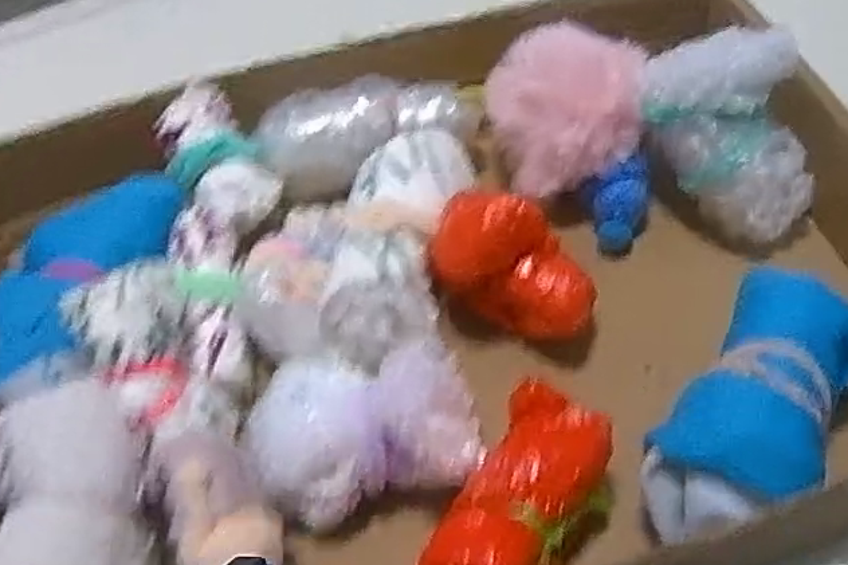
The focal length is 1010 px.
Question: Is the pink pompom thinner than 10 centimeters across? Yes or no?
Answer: Yes

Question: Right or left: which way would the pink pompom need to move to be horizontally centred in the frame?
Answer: Left

